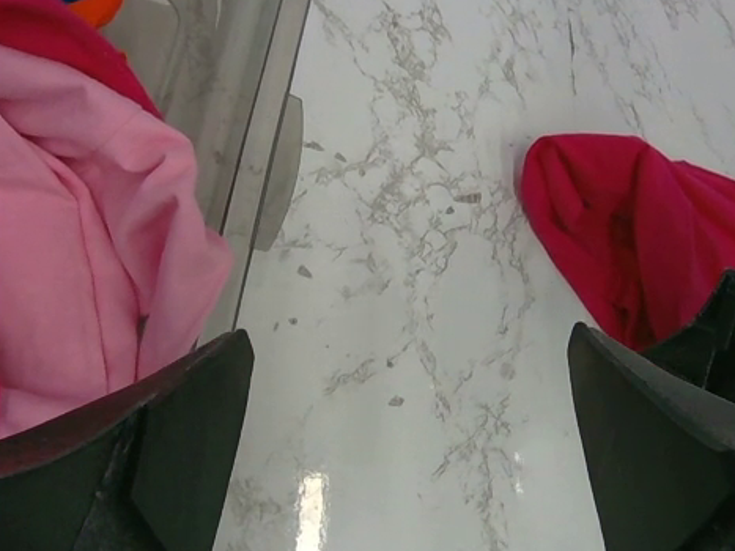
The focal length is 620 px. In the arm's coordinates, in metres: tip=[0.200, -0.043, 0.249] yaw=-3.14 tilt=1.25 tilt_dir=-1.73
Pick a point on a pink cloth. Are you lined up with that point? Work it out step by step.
Pink cloth: at (77, 180)
Spot straight below the gripper: (227, 423)
Offset right in the picture ≈ -0.093 m
Offset up in the picture ≈ 0.107 m
Picture right, in the arm's axes = (cos(yaw), sin(yaw)) = (cos(-3.14), sin(-3.14)) = (-1.000, -0.002)
Picture up, in the arm's axes = (-sin(yaw), cos(yaw)) = (0.002, -1.000)
Move = offset right · picture right + offset up · picture up = -0.093 · (-1.000, -0.002) + 0.107 · (0.002, -1.000) = (0.093, -0.107) m
New position = tip + move = (0.200, -0.043) + (0.093, -0.107) = (0.293, -0.150) m
Length of the move = √(0.093² + (-0.107)²) = 0.142 m
Lined up (within 0.02 m)? 0.142 ≥ 0.02, so no
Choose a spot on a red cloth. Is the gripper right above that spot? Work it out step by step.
Red cloth: at (644, 230)
Spot straight below the gripper: (227, 423)
Offset right in the picture ≈ 0.294 m
Offset up in the picture ≈ 0.152 m
Picture right, in the arm's axes = (cos(yaw), sin(yaw)) = (cos(-3.14), sin(-3.14)) = (-1.000, -0.002)
Picture up, in the arm's axes = (-sin(yaw), cos(yaw)) = (0.002, -1.000)
Move = offset right · picture right + offset up · picture up = 0.294 · (-1.000, -0.002) + 0.152 · (0.002, -1.000) = (-0.294, -0.153) m
New position = tip + move = (0.200, -0.043) + (-0.294, -0.153) = (-0.094, -0.196) m
Length of the move = √((-0.294)² + (-0.153)²) = 0.331 m
Lined up (within 0.02 m)? 0.331 ≥ 0.02, so no
